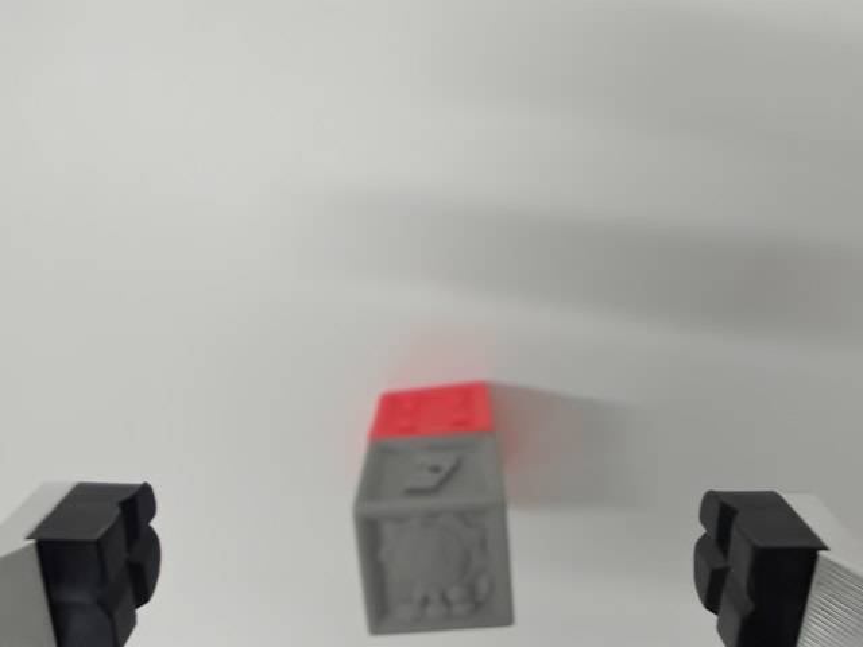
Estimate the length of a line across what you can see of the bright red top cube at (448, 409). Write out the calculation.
Physical size ~ 5.3 cm
Opposite edges: (376, 415), (490, 406)
Size in the image = sqrt((490 - 376)**2 + (415 - 406)**2) = 114 px
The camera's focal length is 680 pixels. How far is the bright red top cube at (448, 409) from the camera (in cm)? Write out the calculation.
Distance from the camera = focal length * physical size / size in the image = 680 * 5.3 / 114 = 31.6 cm
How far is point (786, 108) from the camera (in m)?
0.301
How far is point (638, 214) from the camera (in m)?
0.316
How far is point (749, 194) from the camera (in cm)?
31.2
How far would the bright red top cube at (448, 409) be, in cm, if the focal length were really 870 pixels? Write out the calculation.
Distance from the camera = focal length * physical size / size in the image = 870 * 5.3 / 114 = 40.4 cm
